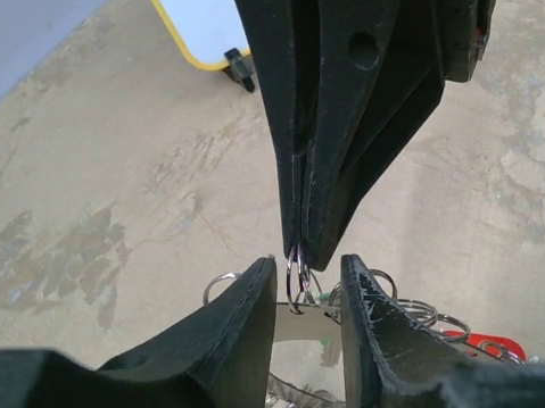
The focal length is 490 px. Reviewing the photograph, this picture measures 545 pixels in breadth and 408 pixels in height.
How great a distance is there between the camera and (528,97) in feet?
1.152

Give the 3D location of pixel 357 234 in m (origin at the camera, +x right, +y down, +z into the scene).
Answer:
(0.058, 0.021, 0.328)

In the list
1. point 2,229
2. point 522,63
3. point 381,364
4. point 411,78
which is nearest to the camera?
point 381,364

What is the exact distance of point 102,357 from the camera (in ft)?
1.102

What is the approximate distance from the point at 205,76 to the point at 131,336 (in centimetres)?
27.7

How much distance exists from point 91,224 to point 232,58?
0.617 ft

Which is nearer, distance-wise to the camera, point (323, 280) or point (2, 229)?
point (323, 280)

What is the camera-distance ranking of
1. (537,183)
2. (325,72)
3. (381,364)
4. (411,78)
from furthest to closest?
1. (537,183)
2. (411,78)
3. (325,72)
4. (381,364)

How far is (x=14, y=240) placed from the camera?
0.441 metres

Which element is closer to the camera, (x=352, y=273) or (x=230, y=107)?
(x=352, y=273)

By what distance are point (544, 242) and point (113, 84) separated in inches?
18.23

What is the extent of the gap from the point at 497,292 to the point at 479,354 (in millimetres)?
44

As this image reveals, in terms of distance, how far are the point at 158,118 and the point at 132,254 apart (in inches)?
6.18

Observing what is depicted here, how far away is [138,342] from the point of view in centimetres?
33.4

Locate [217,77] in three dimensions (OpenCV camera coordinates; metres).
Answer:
(-0.054, -0.128, 0.500)

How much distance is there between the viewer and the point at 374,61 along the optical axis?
0.382 ft

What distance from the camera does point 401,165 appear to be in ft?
1.154

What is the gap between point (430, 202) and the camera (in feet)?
1.062

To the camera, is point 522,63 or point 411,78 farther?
point 522,63

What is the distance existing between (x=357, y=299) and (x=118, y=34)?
0.610 meters

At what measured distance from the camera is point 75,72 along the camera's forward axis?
600 millimetres

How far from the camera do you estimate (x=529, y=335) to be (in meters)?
0.250

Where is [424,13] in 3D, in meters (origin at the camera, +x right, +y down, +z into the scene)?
(0.041, -0.052, 0.126)
